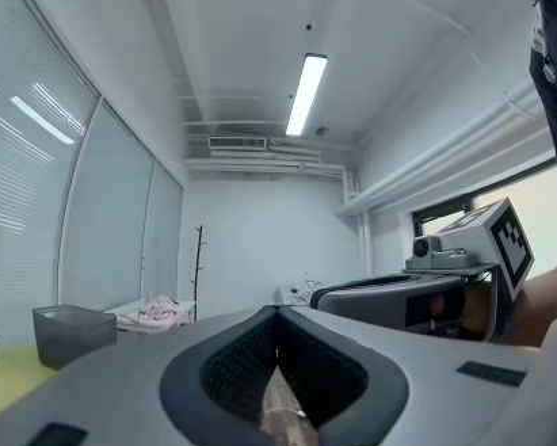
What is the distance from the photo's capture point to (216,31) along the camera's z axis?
5.226 ft

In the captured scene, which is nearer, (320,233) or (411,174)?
(411,174)

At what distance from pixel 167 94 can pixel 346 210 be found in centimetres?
313.6

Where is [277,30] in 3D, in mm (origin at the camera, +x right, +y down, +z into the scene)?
(-5, -2002, 1619)

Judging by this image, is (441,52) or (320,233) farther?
(320,233)

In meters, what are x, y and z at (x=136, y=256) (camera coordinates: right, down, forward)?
(-1.428, 0.364, 1.817)

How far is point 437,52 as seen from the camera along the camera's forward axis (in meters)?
1.54

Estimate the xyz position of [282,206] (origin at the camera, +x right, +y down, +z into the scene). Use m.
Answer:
(0.070, -0.278, 3.504)

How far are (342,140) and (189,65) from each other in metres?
2.71

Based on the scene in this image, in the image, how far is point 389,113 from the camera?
8.207ft

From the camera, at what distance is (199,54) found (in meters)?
1.80

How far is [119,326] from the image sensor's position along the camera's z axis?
3.939 ft

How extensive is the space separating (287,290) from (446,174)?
256.6cm

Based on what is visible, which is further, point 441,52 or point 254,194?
point 254,194

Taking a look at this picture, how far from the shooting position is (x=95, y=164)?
46.39 inches

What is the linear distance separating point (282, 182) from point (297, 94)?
1876 mm

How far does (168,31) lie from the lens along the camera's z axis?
1548 mm

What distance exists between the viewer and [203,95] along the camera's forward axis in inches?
92.46

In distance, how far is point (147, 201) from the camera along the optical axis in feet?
6.62

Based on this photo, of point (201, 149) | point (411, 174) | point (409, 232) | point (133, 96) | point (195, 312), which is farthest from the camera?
point (201, 149)

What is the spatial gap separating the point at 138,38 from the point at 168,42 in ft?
1.66

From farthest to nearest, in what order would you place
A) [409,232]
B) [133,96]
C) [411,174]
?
[409,232] > [411,174] > [133,96]

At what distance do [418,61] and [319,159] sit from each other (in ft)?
6.62
